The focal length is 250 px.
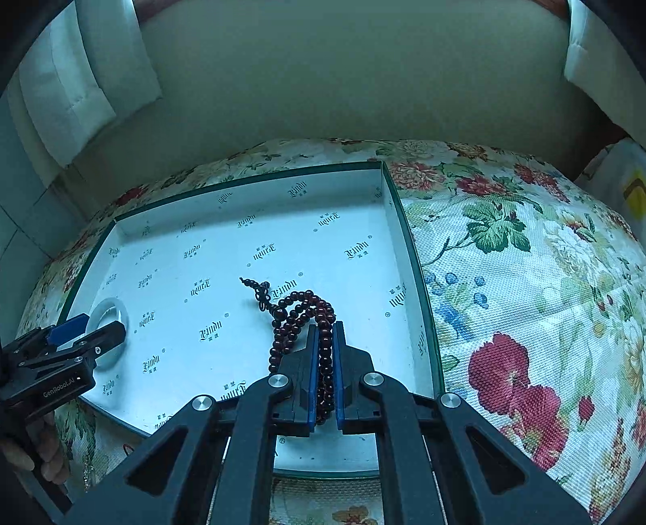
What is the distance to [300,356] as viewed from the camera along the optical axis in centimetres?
9.5

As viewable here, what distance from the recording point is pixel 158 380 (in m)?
0.133

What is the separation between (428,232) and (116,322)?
0.860 feet

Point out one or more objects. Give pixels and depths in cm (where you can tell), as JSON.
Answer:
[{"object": "dark red bead string", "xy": [300, 311]}, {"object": "floral cloth", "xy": [525, 282], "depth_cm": 14.2}, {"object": "bangle", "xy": [105, 313]}]

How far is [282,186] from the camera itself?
21.0cm

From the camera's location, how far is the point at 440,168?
27.3 cm

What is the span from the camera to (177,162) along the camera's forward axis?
0.401 metres

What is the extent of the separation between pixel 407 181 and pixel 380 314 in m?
0.181

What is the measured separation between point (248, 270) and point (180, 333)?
0.072m

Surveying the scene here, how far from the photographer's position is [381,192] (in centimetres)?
20.6

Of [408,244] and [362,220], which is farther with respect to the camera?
[362,220]

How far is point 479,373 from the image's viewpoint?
11.4 centimetres

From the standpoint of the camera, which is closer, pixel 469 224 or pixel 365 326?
pixel 365 326

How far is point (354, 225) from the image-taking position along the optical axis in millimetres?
195

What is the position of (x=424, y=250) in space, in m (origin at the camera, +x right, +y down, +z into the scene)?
(0.073, -0.015, 0.174)

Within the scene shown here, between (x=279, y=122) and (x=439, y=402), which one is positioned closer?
(x=439, y=402)

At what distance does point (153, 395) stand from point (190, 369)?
3.9cm

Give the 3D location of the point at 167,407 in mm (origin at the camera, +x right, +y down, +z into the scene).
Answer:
(-105, 91, 121)
